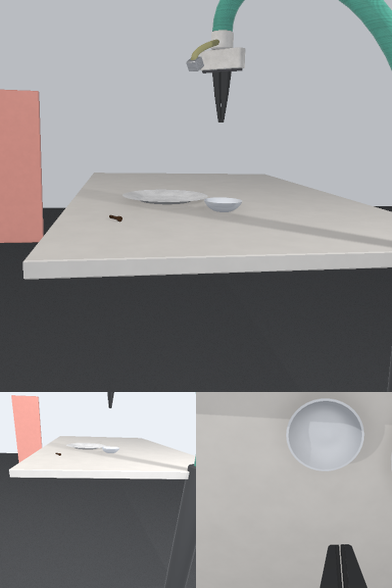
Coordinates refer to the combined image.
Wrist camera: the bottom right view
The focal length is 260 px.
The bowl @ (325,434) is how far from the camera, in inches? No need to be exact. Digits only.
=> 14
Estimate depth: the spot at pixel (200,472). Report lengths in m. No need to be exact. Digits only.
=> 0.41
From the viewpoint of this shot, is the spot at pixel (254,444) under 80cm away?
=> yes
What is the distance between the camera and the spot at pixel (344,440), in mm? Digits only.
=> 353
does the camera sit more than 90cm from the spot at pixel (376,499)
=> no
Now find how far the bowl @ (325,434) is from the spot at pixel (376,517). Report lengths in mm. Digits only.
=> 179
